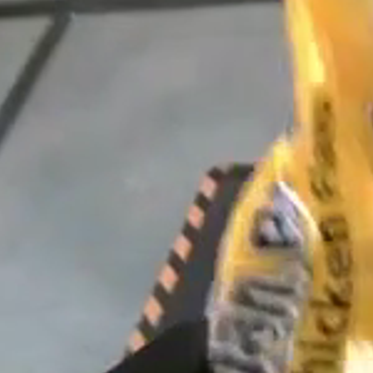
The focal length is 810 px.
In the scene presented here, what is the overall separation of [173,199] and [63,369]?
36.5cm

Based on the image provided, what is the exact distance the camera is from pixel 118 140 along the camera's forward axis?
1.70m

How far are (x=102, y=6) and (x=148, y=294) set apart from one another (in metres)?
0.88

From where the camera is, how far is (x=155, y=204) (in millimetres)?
1542

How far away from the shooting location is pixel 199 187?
59.79 inches

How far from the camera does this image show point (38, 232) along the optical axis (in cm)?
164.2

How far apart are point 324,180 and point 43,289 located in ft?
4.86

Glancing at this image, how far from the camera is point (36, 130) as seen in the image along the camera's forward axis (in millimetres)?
1841

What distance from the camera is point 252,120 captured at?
1.56m

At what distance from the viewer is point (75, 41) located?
6.522 ft

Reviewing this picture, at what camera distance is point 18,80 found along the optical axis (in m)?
1.99

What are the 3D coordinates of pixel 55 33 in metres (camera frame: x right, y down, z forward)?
(-0.313, -0.374, 2.048)

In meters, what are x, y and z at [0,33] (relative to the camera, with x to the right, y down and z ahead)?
(-0.468, -0.392, 2.158)

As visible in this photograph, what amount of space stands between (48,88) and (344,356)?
1878 millimetres

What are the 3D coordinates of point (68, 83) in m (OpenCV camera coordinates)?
(-0.262, -0.234, 1.894)

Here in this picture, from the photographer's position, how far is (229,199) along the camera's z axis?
1418mm
